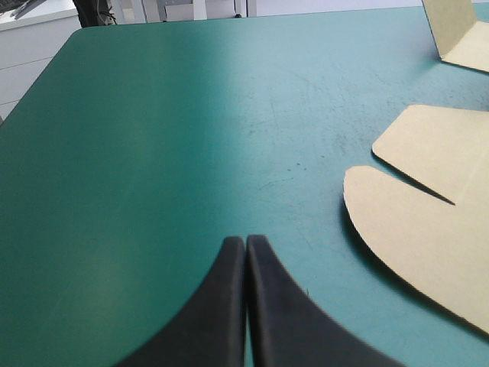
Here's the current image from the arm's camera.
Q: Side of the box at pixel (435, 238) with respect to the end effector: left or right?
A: Right, no doubt.
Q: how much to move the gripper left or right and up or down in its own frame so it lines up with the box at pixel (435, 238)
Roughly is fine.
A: It's 16 cm right and 10 cm down.
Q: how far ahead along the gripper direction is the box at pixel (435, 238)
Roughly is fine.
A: 18 cm.
